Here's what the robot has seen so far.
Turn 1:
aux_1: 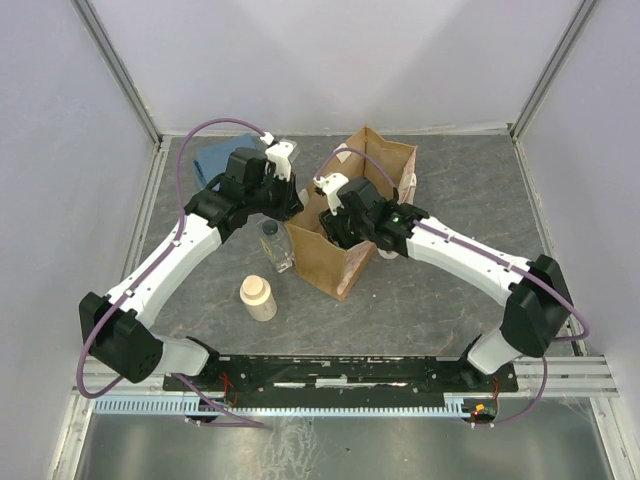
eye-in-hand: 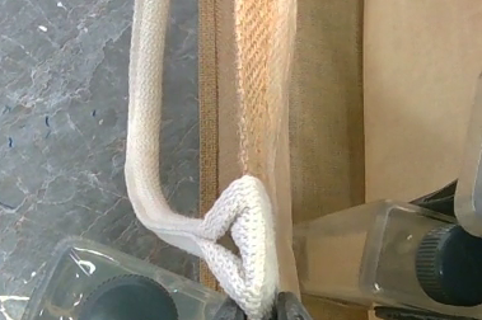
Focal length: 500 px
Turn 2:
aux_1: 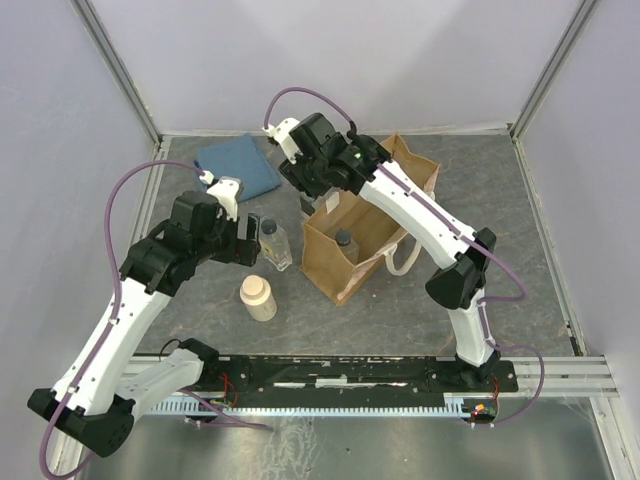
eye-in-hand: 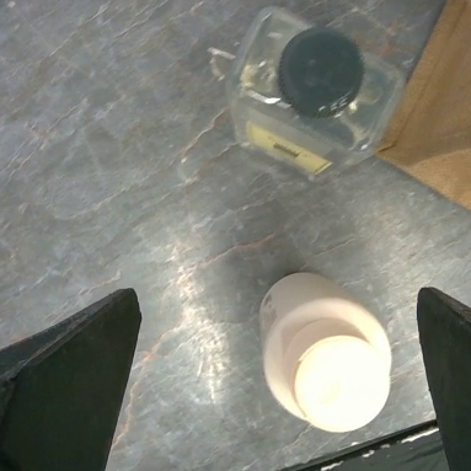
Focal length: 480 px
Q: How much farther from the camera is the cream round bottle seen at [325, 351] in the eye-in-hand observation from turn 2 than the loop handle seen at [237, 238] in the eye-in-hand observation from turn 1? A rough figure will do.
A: 4 inches
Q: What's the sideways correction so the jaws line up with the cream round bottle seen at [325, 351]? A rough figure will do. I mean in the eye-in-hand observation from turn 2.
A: 1 inch right
